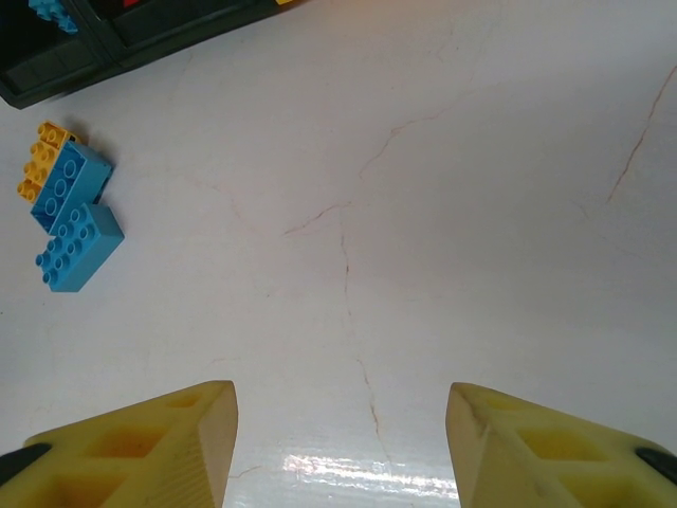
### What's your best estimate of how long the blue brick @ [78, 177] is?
6.8 cm

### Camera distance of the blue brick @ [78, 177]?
29.2 cm

